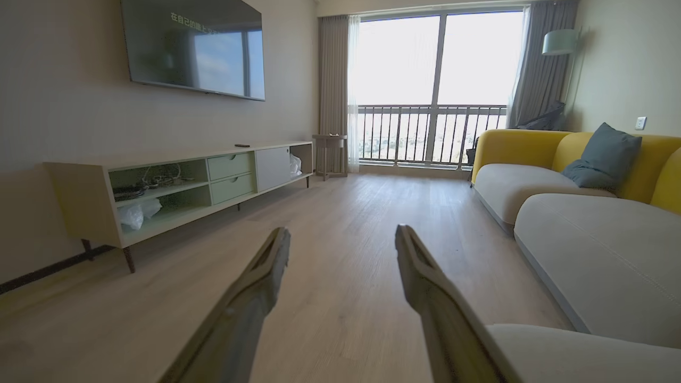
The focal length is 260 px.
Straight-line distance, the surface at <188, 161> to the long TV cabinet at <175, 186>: 0.15 m.
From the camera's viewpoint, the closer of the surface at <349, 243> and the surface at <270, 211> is the surface at <349, 243>.
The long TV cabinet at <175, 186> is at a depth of 1.39 m.
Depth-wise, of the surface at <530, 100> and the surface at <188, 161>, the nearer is the surface at <188, 161>.
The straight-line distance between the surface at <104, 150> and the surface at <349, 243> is 1.36 m.
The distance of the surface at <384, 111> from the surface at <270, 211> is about 2.26 m.
